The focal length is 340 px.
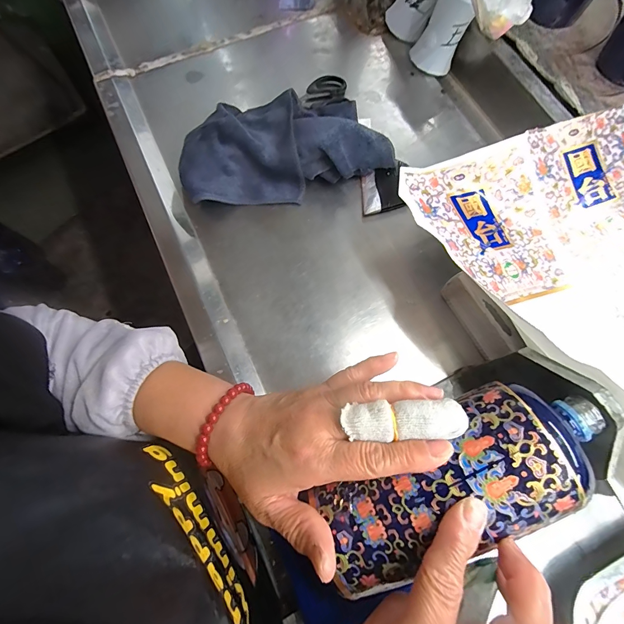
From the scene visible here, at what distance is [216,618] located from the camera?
0.532ft

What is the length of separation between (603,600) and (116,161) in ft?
5.125

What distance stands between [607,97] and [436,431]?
1.615 feet

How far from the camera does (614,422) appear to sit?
207 mm

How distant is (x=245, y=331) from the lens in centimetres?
35.4

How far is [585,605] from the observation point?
265mm

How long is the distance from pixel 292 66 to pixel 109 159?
1058 millimetres

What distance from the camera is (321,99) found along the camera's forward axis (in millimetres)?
450

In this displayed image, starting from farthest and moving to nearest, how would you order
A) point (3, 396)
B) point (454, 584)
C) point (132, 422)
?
point (132, 422)
point (3, 396)
point (454, 584)

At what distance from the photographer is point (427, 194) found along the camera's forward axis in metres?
0.313

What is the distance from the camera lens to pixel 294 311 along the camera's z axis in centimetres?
36.2

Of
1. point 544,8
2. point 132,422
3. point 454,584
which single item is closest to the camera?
point 454,584

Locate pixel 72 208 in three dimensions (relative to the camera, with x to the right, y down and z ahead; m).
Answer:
(-0.917, -0.397, 1.296)

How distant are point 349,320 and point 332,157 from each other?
0.178 m

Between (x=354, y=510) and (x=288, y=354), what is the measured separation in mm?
169

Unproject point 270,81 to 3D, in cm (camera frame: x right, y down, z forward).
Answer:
(-5.8, -32.5, 47.9)

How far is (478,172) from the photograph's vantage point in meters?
0.331

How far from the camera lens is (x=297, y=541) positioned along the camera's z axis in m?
0.192

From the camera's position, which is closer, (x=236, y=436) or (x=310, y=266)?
(x=236, y=436)

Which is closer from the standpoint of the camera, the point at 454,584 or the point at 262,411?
the point at 454,584

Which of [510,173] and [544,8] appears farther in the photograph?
[544,8]

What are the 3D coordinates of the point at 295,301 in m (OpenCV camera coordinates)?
(-0.018, -0.011, 0.366)

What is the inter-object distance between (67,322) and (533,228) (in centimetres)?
44.1
